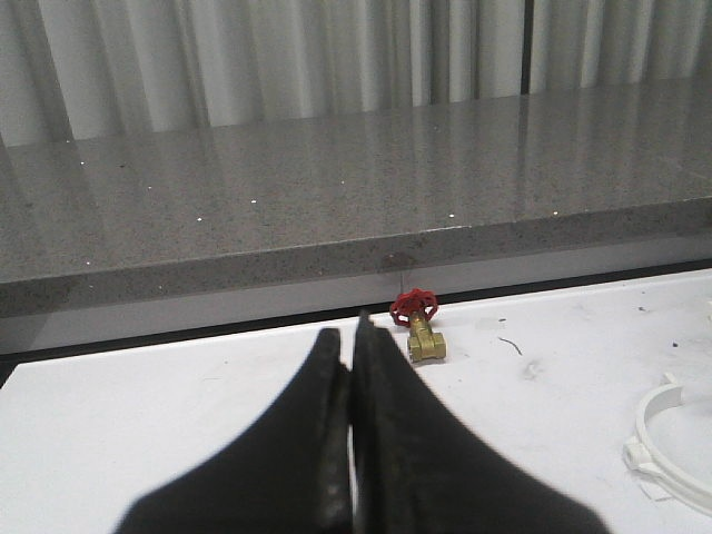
range to the spot at pixel (619, 29) = 1222 millimeters
est. distance the spot at pixel (134, 359) to the spot at pixel (288, 230) = 211 millimeters
distance from camera to the spot at pixel (109, 346) = 599 millimeters
lens-to-spot at pixel (65, 32) distance = 1017 millimeters
the spot at pixel (238, 418) z distance from camera = 482 millimeters
closest to lens, the spot at pixel (473, 32) or the spot at pixel (288, 230) = The spot at pixel (288, 230)
depth of the spot at pixel (134, 359) = 575 millimeters
3D distance between the spot at pixel (65, 32) and the spot at pixel (473, 32) = 807 millimeters
